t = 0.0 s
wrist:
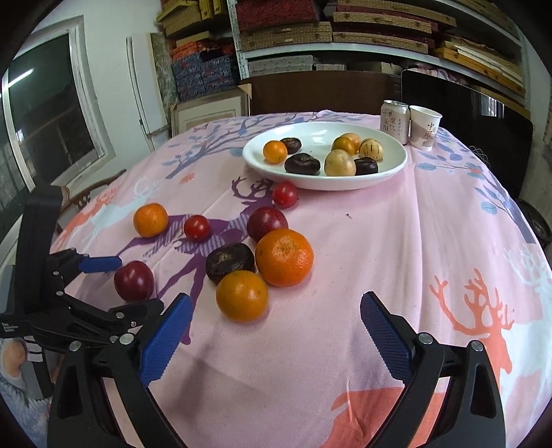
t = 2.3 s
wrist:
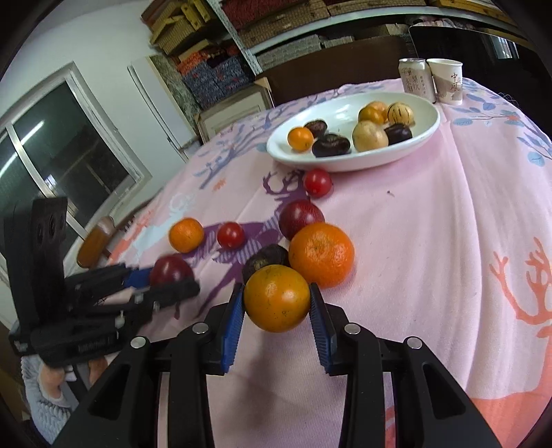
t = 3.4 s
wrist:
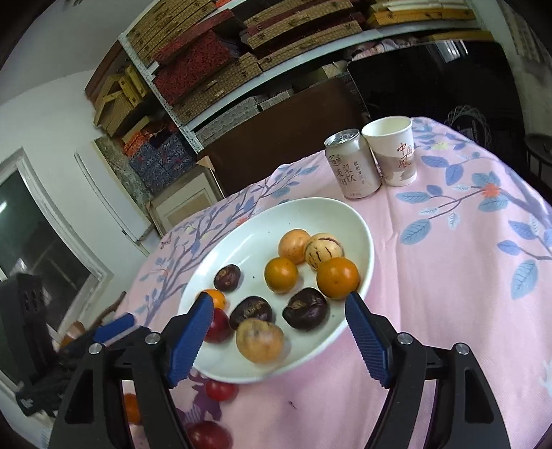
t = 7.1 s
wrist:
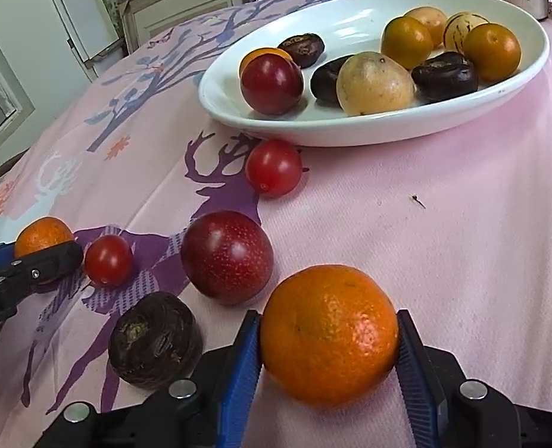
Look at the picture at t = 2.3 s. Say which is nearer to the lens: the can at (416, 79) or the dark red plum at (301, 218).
The dark red plum.

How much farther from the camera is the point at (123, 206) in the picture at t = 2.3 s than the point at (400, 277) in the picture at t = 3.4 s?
35.2 inches.

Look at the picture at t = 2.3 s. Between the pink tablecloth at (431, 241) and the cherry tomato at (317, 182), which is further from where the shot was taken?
The cherry tomato.

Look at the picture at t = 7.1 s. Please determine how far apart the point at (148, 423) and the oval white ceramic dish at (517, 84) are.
7.8 inches.

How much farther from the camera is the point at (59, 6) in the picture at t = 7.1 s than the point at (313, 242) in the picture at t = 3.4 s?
33.7 inches.

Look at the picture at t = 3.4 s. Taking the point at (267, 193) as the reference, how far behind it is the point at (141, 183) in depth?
38.3 inches.

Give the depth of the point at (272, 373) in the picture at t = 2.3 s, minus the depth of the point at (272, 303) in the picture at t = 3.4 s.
-4.4 inches.

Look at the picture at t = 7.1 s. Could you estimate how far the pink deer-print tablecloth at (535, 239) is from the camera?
4.8 inches.

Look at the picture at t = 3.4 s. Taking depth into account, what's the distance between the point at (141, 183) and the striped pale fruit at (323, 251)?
66.5 inches.

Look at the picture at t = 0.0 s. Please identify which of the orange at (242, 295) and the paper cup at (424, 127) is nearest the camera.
The orange.

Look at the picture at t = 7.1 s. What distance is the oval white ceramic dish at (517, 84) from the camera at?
5.6 inches.

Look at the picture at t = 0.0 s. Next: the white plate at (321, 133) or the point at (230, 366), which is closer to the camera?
The point at (230, 366).

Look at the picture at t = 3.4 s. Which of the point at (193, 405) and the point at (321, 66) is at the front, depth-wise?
The point at (193, 405).

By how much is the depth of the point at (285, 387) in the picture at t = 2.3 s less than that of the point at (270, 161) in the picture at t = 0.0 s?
8.1 inches.

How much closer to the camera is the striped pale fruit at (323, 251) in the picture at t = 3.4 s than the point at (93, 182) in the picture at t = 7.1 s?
3.4 inches.

